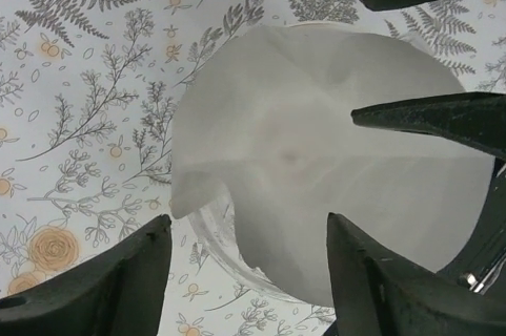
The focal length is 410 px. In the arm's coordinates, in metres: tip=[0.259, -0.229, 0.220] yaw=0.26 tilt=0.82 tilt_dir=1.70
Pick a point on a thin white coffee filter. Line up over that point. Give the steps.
Thin white coffee filter: pixel (375, 172)
Where the gripper would land: (217, 182)
Gap right in the image ≈ 0.054 m
Gap up in the image ≈ 0.018 m
Image right, in the arm's axes = (cos(yaw), sin(yaw)) = (cos(0.26), sin(0.26)) = (0.966, 0.257)
Image up, in the arm's axes = (-sin(yaw), cos(yaw)) = (-0.257, 0.966)
Move = gap right × image right + gap up × image up = 0.054 × (0.966, 0.257) + 0.018 × (-0.257, 0.966) = (0.048, 0.031) m
New position = tip + move = (0.259, -0.229) + (0.048, 0.031) = (0.307, -0.198) m
Distance to move = √(0.048² + 0.031²) = 0.057 m
Lined up before moving (within 0.02 m)? 0.057 ≥ 0.02, so no
